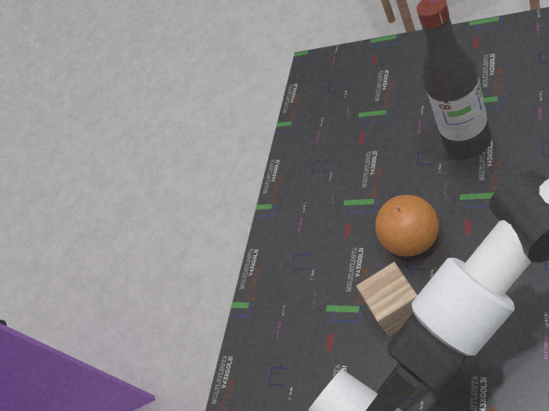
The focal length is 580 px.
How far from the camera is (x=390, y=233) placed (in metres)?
0.672

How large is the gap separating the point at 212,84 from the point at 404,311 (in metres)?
1.974

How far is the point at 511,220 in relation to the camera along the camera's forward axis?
0.475 m

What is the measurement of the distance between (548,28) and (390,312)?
47.6cm

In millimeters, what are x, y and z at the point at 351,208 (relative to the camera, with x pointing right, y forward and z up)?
(104, 787, -4)

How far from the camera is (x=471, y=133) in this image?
711 millimetres

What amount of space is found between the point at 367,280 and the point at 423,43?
0.424m

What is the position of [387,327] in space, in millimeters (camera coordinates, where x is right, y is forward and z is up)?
(127, 651, -137)

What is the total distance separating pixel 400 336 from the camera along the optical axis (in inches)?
18.48

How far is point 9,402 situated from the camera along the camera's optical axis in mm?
1548

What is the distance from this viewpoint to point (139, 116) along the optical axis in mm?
2566

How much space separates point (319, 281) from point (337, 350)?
0.314ft

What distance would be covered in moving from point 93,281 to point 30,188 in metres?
0.731

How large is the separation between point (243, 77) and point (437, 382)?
2077 mm

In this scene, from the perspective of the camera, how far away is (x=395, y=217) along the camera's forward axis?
671 millimetres

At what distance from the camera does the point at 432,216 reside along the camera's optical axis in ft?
2.208

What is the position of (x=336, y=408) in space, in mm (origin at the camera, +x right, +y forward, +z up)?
(56, 526, -183)

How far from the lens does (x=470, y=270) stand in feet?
1.607
